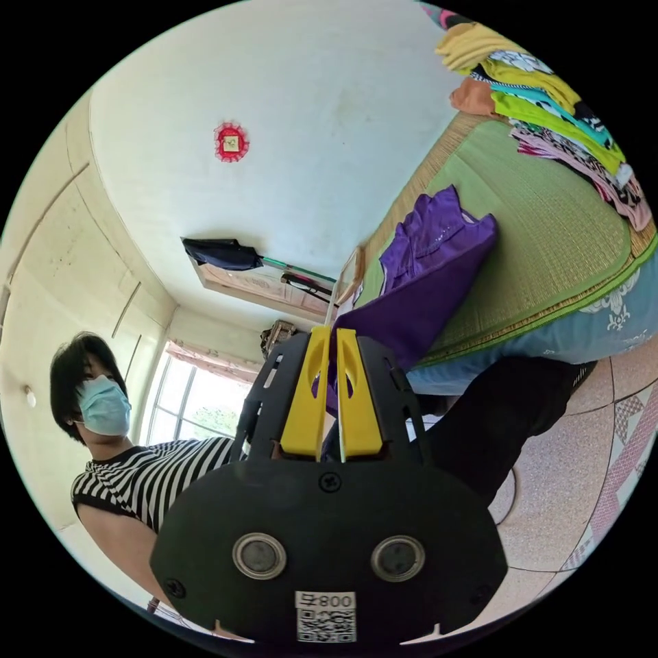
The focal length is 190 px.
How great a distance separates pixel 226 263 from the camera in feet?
5.896

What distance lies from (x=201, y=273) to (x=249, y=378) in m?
2.077

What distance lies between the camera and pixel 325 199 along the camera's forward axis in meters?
1.246

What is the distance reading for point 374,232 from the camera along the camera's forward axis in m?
1.413

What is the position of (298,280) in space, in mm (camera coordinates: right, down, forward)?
(-382, -586, 2061)

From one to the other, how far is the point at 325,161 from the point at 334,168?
76 millimetres

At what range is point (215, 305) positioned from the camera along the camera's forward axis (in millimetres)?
3187

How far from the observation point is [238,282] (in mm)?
2557

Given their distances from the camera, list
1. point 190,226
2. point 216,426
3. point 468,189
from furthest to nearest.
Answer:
point 216,426, point 190,226, point 468,189

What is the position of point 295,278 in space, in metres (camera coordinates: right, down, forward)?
(-0.413, -0.610, 2.061)

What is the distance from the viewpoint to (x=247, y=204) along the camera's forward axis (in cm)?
134.1

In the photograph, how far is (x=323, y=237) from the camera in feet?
5.227

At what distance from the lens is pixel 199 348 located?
3.390m

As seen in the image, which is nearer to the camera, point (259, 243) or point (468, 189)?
point (468, 189)

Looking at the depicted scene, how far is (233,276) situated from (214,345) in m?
1.814

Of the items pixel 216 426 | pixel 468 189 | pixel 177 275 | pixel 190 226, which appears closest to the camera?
pixel 468 189

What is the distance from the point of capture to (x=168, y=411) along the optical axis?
305.7 centimetres

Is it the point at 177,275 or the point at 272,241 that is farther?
the point at 177,275

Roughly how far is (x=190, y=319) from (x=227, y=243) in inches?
106.13

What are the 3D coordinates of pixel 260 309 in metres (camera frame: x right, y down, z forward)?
(-1.182, -0.401, 3.018)

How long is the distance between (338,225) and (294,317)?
6.124 feet

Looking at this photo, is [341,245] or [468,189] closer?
[468,189]

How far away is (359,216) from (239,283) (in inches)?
79.65
